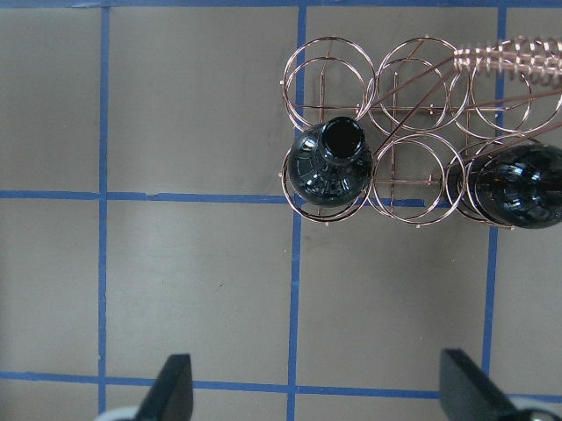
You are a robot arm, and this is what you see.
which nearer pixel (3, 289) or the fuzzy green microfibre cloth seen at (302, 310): no fuzzy green microfibre cloth in view
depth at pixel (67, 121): 20 inches
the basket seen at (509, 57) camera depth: 7 inches
